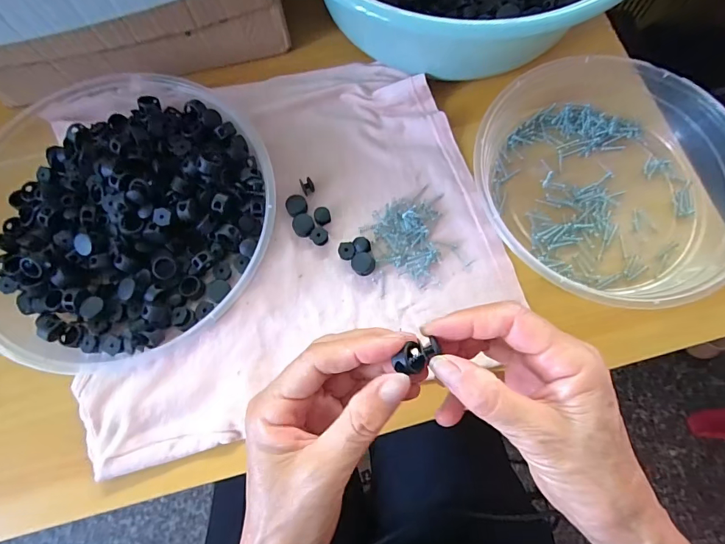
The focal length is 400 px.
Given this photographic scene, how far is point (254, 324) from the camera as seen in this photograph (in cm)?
30.7

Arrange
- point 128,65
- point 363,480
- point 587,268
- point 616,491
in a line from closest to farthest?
1. point 616,491
2. point 587,268
3. point 128,65
4. point 363,480

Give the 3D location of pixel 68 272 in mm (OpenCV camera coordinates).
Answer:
(-219, 1, 300)

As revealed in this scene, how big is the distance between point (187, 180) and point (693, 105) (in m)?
0.402

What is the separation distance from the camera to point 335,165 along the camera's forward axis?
0.341 m

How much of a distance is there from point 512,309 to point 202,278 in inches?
9.05

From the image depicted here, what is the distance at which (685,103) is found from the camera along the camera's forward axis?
0.326m

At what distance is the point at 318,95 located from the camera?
356 mm

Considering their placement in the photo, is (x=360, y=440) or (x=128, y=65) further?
(x=128, y=65)

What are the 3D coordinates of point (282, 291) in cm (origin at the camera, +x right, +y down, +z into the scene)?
(-6.3, 1.5, 31.4)

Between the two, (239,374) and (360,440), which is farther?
(239,374)

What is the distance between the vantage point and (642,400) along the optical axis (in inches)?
30.90

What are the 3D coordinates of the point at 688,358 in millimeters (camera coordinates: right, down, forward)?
(658, 174, 812)

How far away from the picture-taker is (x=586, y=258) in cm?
31.4

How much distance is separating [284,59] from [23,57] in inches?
8.23

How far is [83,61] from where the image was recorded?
1.106 feet

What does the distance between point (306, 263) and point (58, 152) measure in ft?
0.718

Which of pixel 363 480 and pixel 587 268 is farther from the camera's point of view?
pixel 363 480

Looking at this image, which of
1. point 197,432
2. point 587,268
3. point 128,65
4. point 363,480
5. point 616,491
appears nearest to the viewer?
point 616,491

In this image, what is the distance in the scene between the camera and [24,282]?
0.293 m

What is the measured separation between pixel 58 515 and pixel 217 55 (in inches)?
15.03

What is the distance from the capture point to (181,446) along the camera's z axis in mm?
281

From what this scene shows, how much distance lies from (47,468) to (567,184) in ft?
1.474
